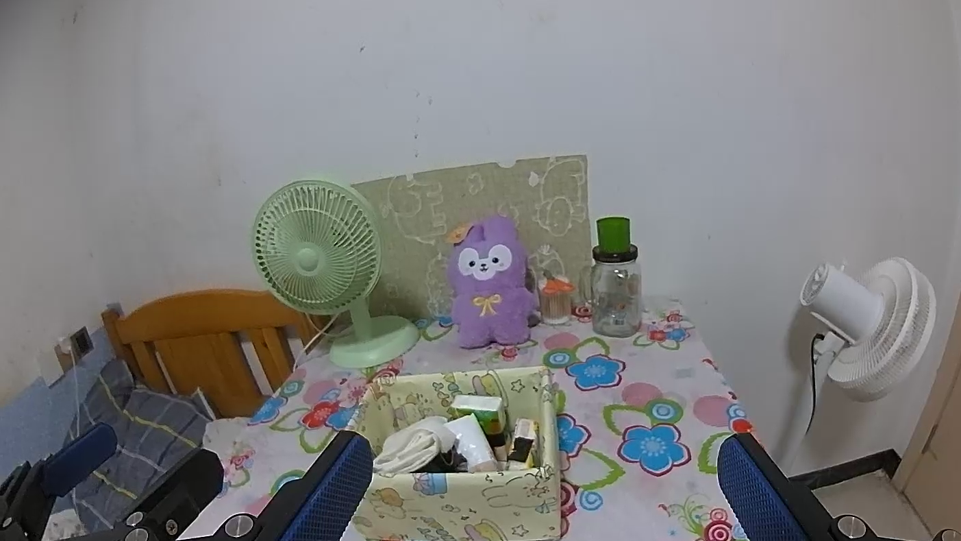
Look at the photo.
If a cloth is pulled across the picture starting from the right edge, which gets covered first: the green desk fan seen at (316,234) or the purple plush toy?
the purple plush toy
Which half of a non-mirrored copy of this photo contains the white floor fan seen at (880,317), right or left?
right
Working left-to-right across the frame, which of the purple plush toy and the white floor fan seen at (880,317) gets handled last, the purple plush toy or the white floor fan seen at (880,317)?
the white floor fan
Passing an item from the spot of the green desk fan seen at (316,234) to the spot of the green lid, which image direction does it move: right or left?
right
